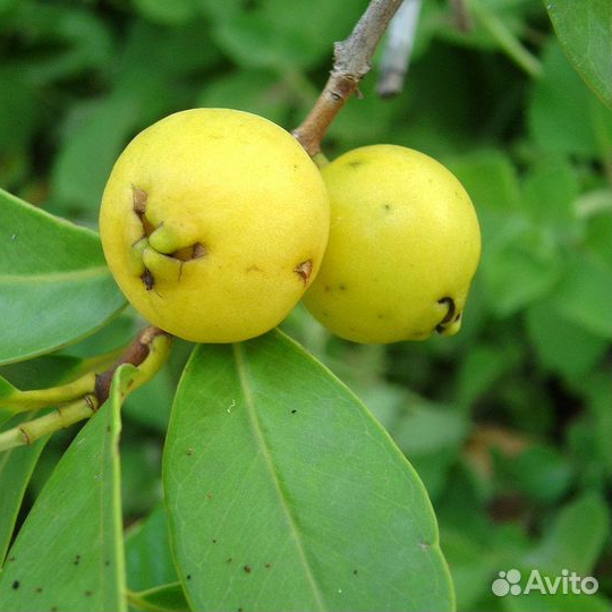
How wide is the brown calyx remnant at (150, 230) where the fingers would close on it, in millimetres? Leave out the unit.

9

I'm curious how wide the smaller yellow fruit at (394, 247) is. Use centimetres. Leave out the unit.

2.7

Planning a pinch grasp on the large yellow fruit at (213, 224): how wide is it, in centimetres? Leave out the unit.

3.0

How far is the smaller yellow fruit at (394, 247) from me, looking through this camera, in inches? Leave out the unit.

7.3

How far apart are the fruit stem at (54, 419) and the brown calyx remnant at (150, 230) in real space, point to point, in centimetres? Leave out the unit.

3.5

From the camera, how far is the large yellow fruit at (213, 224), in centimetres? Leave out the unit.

17.1

